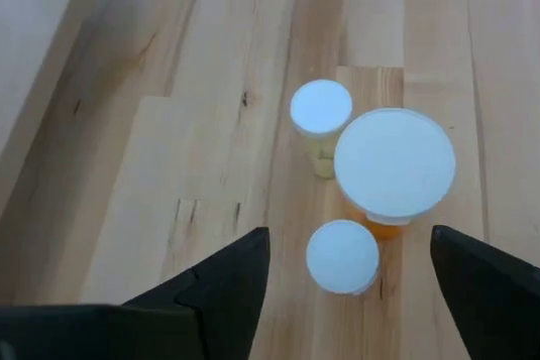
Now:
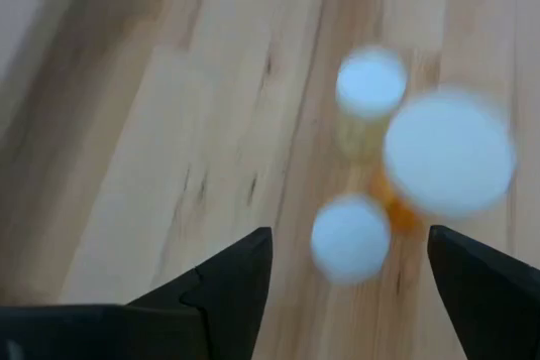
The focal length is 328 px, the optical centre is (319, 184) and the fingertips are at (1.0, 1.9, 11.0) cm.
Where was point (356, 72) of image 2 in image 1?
[307, 98]
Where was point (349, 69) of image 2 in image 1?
[299, 96]
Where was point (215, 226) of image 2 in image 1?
[205, 250]
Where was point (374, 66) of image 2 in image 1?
[324, 91]
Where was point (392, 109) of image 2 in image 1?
[341, 129]
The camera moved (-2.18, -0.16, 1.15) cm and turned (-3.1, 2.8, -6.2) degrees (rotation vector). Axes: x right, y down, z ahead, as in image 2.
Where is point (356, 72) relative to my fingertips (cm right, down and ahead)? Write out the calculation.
In image 1: (307, 98)
Lens distortion: small
With the camera's turn undone = (307, 98) rotated by (3.1, -2.8, 6.2) degrees = (301, 77)
Disparity in x = 301 - 356 = -55 px
Pixels from centre = 301 - 319 = -18 px
Depth = (focal length × move right - pixels from centre × move ahead) / disparity = (328 × (-2.18) - (-18) × 1.15) / (-55) = (-715.04 - (-20.7)) / (-55) = -694.34 / (-55) = 12.6 cm
Right of the camera = (x - centre x) × depth / focal length = (356 - 319) × 12.6 / 328 = 1.4 cm
Down from the camera = (y - centre y) × depth / focal length = (72 - 184) × 12.6 / 328 = -4.3 cm
Offset = (right, down, depth) - fingertips = (1.4, -4.3, 12.6) - (1.0, 1.9, 11.0) = (0.4, -6.2, 1.6) cm
If I closed now, would that point be between the fingertips? no
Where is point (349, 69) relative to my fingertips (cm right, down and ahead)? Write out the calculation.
In image 1: (299, 96)
Lens distortion: small
With the camera's turn undone = (299, 96) rotated by (3.1, -2.8, 6.2) degrees = (293, 74)
Disparity in x = 293 - 349 = -56 px
Pixels from centre = 293 - 319 = -26 px
Depth = (focal length × move right - pixels from centre × move ahead) / disparity = (328 × (-2.18) - (-26) × 1.15) / (-56) = (-715.04 - (-29.9)) / (-56) = -685.14 / (-56) = 12.2 cm
Right of the camera = (x - centre x) × depth / focal length = (349 - 319) × 12.2 / 328 = 1.1 cm
Down from the camera = (y - centre y) × depth / focal length = (69 - 184) × 12.2 / 328 = -4.3 cm
Offset = (right, down, depth) - fingertips = (1.1, -4.3, 12.2) - (1.0, 1.9, 11.0) = (0.1, -6.2, 1.2) cm
If I closed now, would that point be between the fingertips? no
